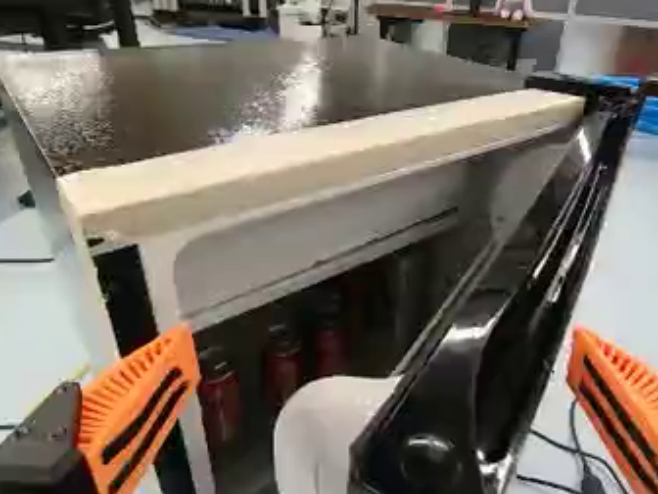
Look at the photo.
How far does the camera sit from the point at x=46, y=120? Give it in m. Return JSON.

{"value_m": 0.321}

How much further from the camera does the point at x=351, y=6 appear to be than the fridge located at x=149, y=114? Give it in m. Return JSON.

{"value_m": 2.792}

Nearer to camera: the point at x=617, y=16, or the point at x=218, y=140? Return JSON.

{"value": "point at x=218, y=140"}

checking depth order, the point at x=588, y=106 or the point at x=120, y=371 nearer the camera? Return JSON.

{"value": "point at x=120, y=371"}

What's the distance to the point at x=578, y=18 from the camera position? Give it in m. Return JSON.

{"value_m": 3.087}

